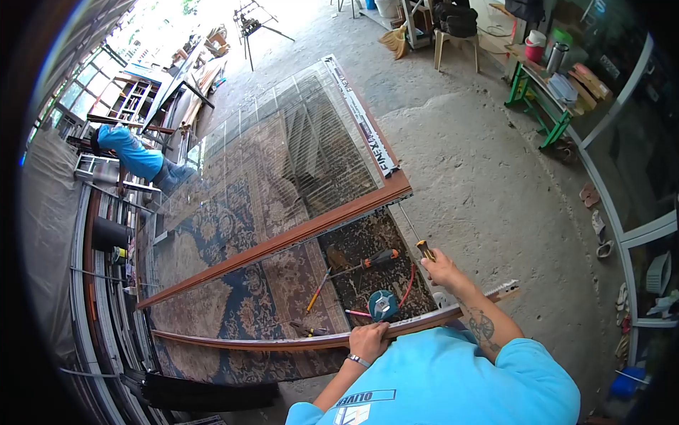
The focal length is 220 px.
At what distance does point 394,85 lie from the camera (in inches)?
65.73

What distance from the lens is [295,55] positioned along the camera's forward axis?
2.429 metres

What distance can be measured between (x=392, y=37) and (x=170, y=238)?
103.51 inches

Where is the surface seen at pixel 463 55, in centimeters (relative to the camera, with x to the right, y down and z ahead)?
(120.7, -158.7, 152.8)

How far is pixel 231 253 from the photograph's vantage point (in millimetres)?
787

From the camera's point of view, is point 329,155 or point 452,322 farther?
point 329,155

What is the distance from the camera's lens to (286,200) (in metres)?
0.757

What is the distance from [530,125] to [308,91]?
5.363 feet

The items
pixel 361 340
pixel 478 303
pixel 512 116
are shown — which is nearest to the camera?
pixel 478 303

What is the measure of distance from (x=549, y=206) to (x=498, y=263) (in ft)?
1.950

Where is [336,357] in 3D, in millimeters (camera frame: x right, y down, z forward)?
(-18, 436, 558)

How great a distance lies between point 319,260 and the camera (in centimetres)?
66.7

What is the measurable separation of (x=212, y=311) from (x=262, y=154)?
0.702 metres

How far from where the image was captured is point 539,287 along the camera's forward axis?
36.37 inches

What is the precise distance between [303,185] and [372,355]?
551 mm

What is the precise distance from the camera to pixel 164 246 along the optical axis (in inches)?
38.40

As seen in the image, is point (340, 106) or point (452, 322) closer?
point (452, 322)

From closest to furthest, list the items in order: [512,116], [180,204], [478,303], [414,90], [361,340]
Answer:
[478,303]
[361,340]
[180,204]
[512,116]
[414,90]

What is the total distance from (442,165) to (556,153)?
0.976 m

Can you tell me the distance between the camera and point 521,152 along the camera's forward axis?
3.709 feet

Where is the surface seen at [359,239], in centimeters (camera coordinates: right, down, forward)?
(5.9, 8.0, 65.0)

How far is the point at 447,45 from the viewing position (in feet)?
5.395

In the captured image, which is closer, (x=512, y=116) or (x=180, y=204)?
(x=180, y=204)
